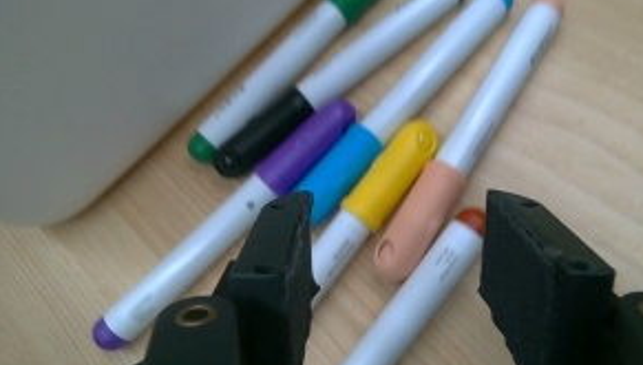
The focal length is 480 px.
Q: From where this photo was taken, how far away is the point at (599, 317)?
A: 2.7 inches
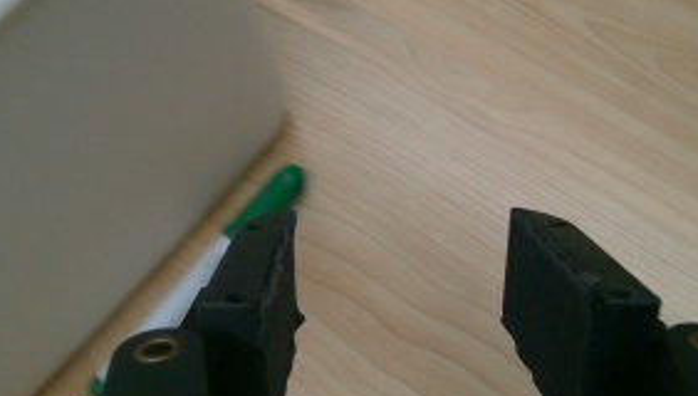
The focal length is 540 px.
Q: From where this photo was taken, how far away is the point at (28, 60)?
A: 5.6 inches
